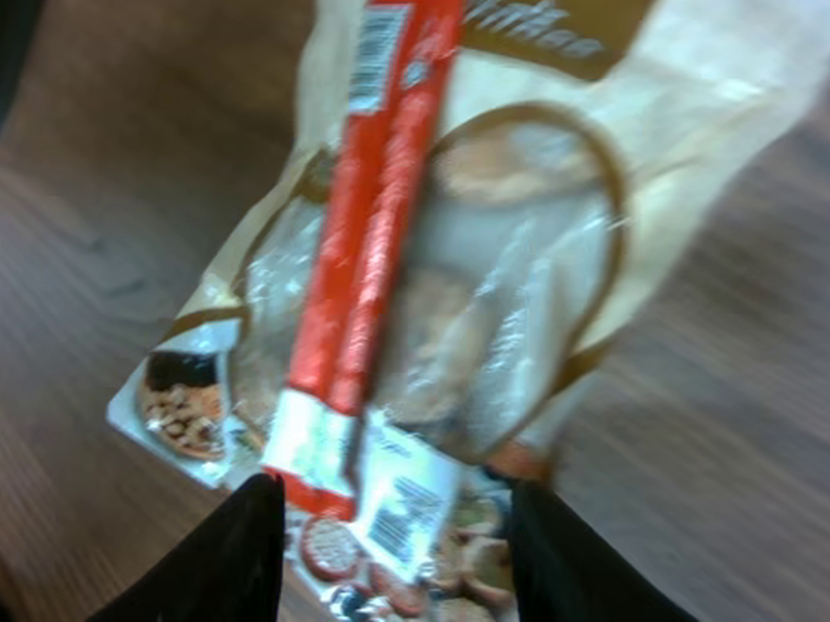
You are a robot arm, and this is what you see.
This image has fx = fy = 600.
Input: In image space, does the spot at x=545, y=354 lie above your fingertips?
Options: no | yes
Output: yes
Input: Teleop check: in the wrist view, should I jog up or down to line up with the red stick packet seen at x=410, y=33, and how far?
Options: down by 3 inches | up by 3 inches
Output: up by 3 inches
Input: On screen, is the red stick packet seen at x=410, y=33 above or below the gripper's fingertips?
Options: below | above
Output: above
